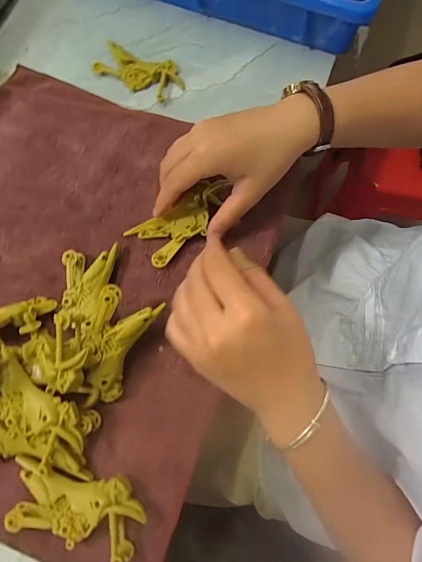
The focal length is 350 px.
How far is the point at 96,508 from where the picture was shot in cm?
24.6

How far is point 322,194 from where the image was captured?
2.282 ft

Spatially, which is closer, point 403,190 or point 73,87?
point 73,87

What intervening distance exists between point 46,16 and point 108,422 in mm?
458

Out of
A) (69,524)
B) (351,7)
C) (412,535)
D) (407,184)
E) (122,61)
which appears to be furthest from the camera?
(407,184)

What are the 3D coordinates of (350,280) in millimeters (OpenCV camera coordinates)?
(159, 0, 387)

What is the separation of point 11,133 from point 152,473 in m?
0.350

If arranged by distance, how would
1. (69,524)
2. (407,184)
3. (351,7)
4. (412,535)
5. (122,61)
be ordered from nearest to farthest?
1. (412,535)
2. (69,524)
3. (351,7)
4. (122,61)
5. (407,184)

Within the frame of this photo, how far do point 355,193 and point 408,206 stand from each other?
10.4 cm

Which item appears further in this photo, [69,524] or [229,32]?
[229,32]

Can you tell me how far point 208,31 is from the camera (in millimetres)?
399

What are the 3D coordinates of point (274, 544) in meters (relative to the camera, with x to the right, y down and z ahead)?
(0.087, 0.362, 0.467)

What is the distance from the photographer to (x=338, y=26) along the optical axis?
34.1cm

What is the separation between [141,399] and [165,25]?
405mm

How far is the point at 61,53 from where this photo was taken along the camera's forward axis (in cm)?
40.8

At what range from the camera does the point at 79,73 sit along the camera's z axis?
0.399 meters

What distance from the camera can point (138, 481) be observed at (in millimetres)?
270

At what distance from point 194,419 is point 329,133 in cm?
25.0

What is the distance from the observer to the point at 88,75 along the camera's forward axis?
39.5 centimetres

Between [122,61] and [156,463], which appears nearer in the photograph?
[156,463]

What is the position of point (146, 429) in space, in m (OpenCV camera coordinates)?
(-0.051, 0.120, 0.281)

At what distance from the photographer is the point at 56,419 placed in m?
0.255

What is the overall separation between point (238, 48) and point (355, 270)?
281mm
